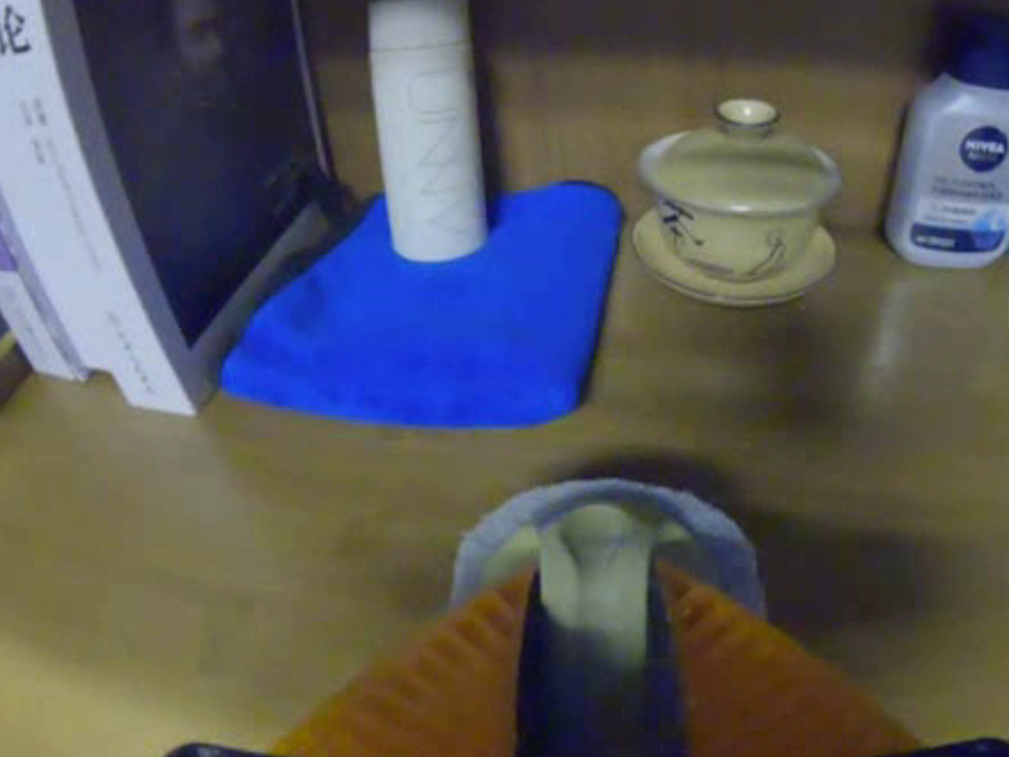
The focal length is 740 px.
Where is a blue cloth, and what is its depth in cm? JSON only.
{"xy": [448, 331], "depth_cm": 24.8}
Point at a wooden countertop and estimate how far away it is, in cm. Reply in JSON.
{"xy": [998, 480], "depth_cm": 21.0}
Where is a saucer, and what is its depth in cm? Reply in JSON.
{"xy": [760, 292], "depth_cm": 28.3}
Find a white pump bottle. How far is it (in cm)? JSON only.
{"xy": [427, 79], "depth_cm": 28.1}
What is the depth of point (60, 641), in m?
0.147
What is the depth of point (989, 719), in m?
0.136
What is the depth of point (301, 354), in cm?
24.3
